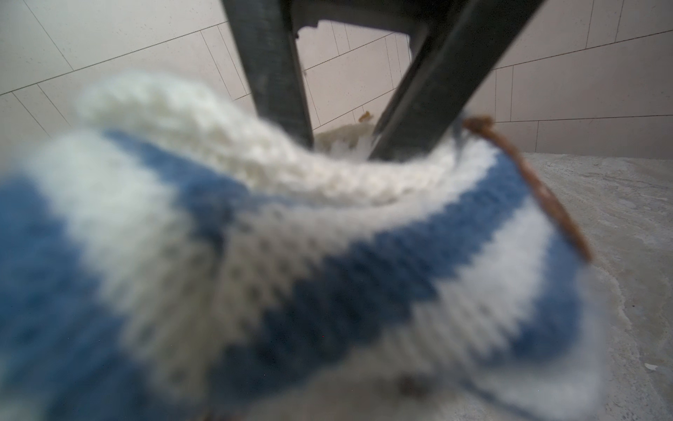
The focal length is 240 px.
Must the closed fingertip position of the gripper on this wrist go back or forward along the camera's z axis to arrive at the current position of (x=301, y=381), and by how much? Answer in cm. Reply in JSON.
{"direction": "back", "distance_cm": 4.4}

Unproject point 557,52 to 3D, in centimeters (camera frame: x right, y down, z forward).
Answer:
(48.0, -33.1, 48.6)

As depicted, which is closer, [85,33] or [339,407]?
[339,407]

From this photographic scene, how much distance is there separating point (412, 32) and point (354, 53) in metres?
0.707

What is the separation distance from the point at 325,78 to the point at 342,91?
5.9cm

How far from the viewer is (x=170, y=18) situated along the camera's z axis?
0.472 metres

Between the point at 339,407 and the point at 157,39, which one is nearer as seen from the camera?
the point at 339,407

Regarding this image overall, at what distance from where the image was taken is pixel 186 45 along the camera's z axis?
494 millimetres

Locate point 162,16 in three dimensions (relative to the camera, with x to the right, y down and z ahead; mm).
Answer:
(-321, -386, 466)

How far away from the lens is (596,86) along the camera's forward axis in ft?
1.521

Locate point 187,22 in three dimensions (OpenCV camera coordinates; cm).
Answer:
(-28.4, -38.9, 48.5)

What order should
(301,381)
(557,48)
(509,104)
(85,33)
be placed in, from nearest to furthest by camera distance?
(301,381) → (85,33) → (557,48) → (509,104)

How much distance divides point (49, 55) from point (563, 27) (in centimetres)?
96.2

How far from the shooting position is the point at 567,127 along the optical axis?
1.724 ft

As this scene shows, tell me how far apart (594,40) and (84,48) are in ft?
3.100

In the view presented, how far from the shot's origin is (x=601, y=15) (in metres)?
0.422

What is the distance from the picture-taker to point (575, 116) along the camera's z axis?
50.7 centimetres

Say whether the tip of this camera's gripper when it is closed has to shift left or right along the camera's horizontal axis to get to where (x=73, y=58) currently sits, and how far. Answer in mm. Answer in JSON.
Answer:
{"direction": "left", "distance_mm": 459}

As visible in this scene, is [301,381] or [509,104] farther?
[509,104]

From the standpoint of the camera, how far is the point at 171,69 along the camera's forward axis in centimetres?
49.4

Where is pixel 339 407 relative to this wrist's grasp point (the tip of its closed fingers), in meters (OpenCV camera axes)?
(0.004, -0.010, -0.038)

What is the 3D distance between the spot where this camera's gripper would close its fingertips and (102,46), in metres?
0.653

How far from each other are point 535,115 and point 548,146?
0.078 m

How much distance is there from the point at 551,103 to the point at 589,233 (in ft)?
1.166

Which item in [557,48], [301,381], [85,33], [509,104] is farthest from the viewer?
[509,104]

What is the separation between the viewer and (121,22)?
44.3 centimetres

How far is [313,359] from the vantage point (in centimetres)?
4.9
